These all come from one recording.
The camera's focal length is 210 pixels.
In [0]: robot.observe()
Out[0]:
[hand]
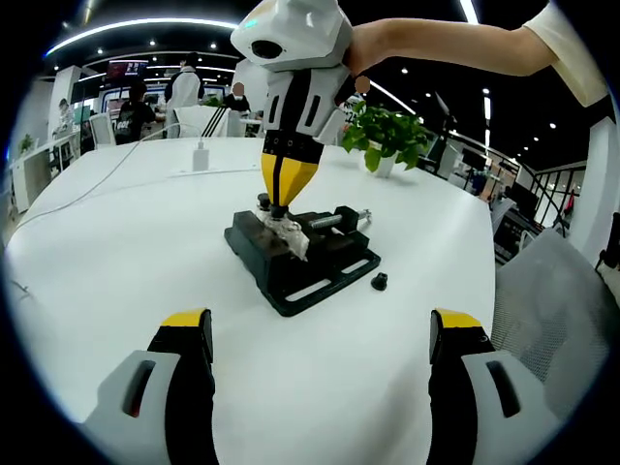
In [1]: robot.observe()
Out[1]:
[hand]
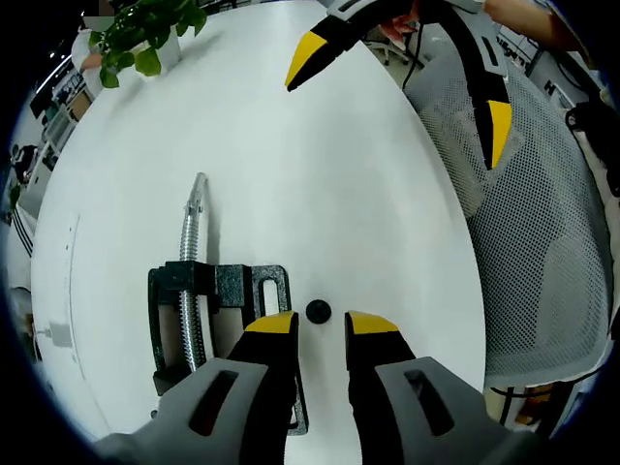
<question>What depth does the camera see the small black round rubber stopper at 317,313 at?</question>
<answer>14 cm or so.</answer>
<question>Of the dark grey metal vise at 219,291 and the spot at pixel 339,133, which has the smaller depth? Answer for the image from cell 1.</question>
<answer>It's the dark grey metal vise at 219,291.</answer>
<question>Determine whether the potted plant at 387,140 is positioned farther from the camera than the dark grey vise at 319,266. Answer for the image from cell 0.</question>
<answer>yes</answer>
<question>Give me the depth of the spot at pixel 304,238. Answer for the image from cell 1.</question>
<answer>Around 16 cm.</answer>
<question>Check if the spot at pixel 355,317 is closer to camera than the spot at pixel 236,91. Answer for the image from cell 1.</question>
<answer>yes</answer>
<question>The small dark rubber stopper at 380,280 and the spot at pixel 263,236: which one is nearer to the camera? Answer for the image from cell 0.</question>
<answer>Going with the spot at pixel 263,236.</answer>
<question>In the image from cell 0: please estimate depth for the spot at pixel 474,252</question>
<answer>I'd say 36 cm.</answer>
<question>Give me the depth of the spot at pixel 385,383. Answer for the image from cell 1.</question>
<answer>Approximately 5 cm.</answer>
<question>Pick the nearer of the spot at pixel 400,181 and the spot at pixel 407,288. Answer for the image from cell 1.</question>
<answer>The spot at pixel 407,288, I think.</answer>
